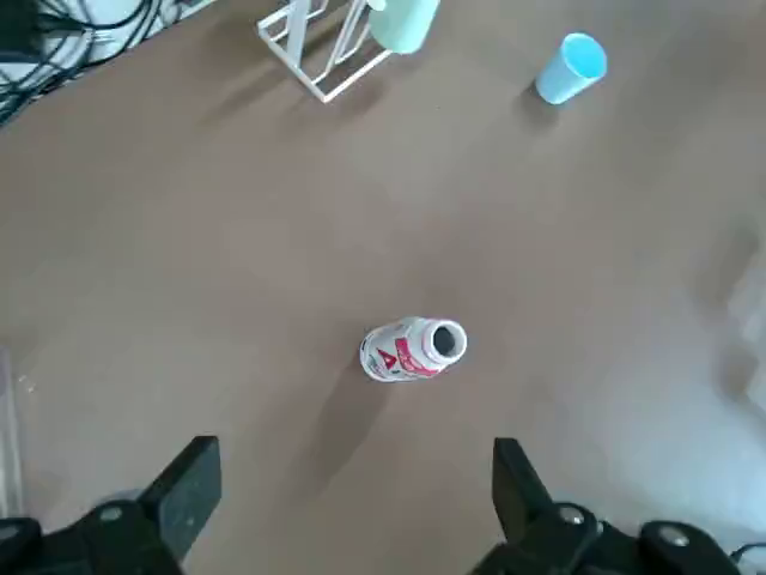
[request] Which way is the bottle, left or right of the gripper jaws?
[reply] Right.
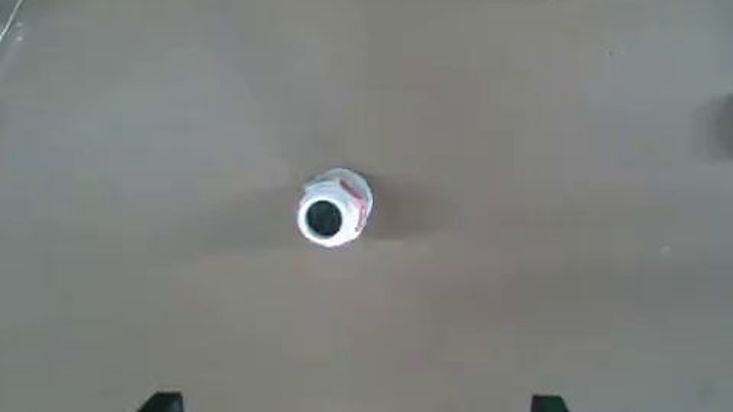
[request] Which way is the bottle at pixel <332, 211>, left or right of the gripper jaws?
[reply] Left.
